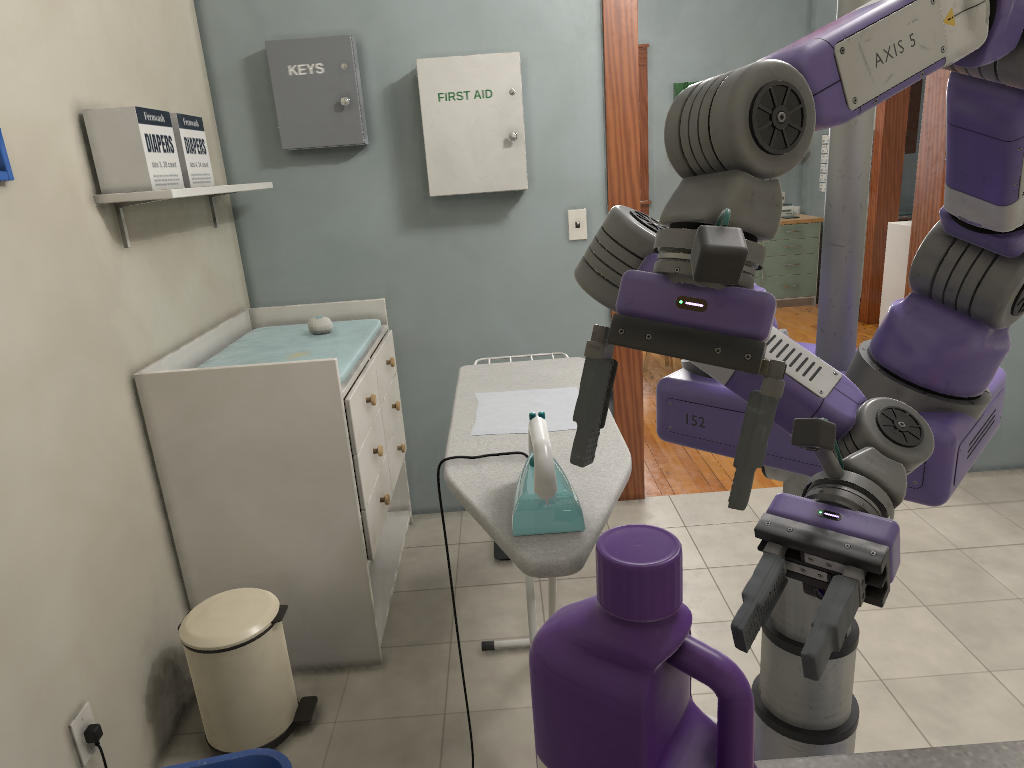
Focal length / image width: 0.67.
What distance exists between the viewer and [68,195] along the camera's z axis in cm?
164.9

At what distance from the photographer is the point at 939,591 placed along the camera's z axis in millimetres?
2304

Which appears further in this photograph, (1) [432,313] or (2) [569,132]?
(1) [432,313]

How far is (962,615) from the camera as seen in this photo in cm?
218.2

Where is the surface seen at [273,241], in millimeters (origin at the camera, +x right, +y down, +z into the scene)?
(-927, -554, 2709)

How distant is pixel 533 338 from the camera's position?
9.362ft

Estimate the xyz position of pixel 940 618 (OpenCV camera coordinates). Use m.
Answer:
(1.337, 0.732, 2.176)

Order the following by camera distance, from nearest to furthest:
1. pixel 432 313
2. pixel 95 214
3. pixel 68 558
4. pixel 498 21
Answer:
pixel 68 558 → pixel 95 214 → pixel 498 21 → pixel 432 313

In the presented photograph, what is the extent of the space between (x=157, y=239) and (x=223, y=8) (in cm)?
98.4

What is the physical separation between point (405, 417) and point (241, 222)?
39.35 inches

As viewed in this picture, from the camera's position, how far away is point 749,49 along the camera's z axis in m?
6.320

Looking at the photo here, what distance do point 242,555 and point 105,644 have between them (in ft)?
1.400

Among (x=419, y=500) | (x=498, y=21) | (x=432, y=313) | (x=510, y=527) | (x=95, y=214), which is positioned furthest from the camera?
(x=419, y=500)

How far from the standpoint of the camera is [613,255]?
708 mm

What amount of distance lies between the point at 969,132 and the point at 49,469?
5.626 ft

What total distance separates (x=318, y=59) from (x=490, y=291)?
1029 mm

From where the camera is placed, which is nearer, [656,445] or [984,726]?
[984,726]

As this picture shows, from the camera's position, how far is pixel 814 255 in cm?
627.8

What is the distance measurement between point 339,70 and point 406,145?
0.339 m

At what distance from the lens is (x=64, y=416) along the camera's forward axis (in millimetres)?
1573

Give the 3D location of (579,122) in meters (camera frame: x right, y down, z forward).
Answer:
(0.253, -0.979, 2.610)

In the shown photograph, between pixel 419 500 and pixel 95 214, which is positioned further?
pixel 419 500

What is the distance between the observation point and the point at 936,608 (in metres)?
2.223
